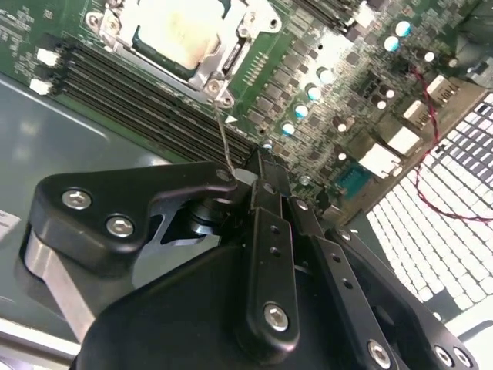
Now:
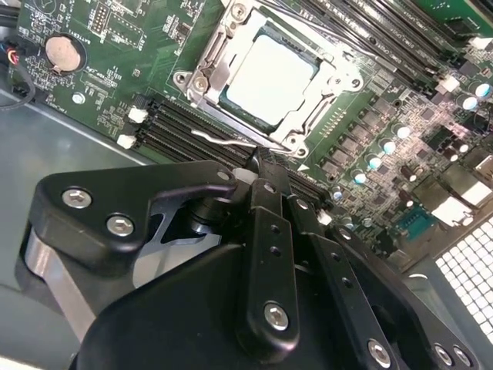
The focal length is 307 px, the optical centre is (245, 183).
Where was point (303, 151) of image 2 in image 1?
[228, 100]
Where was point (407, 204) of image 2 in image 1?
[340, 157]
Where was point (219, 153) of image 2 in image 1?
[144, 104]
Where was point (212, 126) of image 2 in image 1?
[133, 73]
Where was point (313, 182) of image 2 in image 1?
[243, 135]
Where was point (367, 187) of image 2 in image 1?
[300, 141]
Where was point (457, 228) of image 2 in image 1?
[388, 179]
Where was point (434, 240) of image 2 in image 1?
[368, 194]
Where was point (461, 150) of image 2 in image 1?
[388, 96]
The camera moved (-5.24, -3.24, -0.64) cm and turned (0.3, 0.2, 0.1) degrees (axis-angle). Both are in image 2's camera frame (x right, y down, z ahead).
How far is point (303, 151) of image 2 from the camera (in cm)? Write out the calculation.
Match in image 1: (228, 100)
Lens distortion: small
Corrected for the turn = (228, 100) rotated by (-0.3, -0.2, -0.1) degrees = (227, 102)
Disparity in x = 227 - 303 = -76 px
Pixels from centre = 227 - 245 = -18 px
Depth = (focal length · move right - pixels from centre · move ahead) / disparity = (307 · (-5.24) - (-18) · (-0.64)) / (-76) = (-1608.68 - 11.52) / (-76) = -1620.2 / (-76) = 21.3 cm
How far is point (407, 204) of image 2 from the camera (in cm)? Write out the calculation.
Match in image 1: (340, 157)
Lens distortion: small
Corrected for the turn = (340, 157) rotated by (-0.3, -0.2, -0.1) degrees = (339, 158)
Disparity in x = 339 - 407 = -68 px
Pixels from centre = 339 - 245 = 94 px
Depth = (focal length · move right - pixels from centre · move ahead) / disparity = (307 · (-5.24) - 94 · (-0.64)) / (-68) = (-1608.68 - (-60.16)) / (-68) = -1548.52 / (-68) = 22.8 cm
